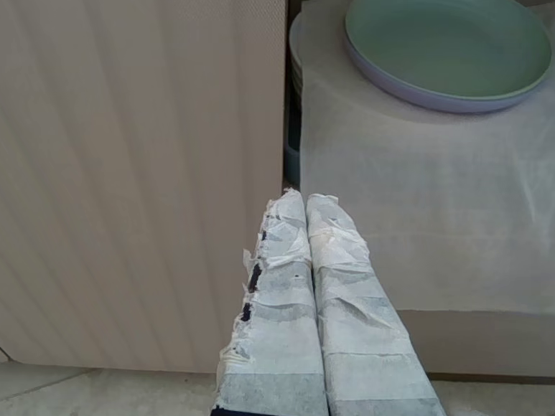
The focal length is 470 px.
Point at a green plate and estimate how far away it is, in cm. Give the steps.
Position in the image: (445, 34)
Endpoints: (348, 9), (549, 65)
Size in the image = sqrt((549 - 348)^2 + (65 - 9)^2) = 209 px
Physical size: about 19.6 cm
Depth = focal length * physical size / size in the image = 470 * 19.6 / 209 = 44.1 cm
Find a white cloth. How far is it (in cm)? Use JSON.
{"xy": [538, 208], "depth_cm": 41.5}
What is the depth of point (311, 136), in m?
0.409
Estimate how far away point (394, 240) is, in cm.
45.0
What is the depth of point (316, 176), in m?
0.413
